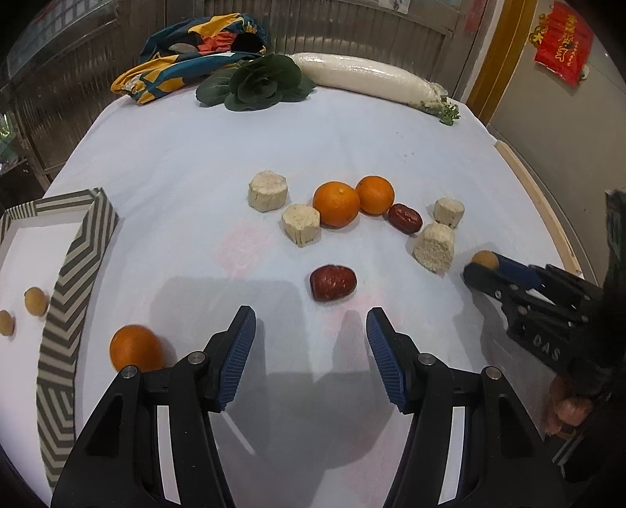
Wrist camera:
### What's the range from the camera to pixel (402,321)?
I'd say 14.3 centimeters.

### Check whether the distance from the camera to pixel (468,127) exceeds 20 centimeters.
Yes.

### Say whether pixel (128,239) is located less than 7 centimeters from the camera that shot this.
No.

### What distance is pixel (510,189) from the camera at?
Its depth is about 27.1 centimeters.

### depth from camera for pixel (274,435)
It's roughly 9.9 centimeters from the lens.

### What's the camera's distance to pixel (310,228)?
Depth: 15.5 centimeters.

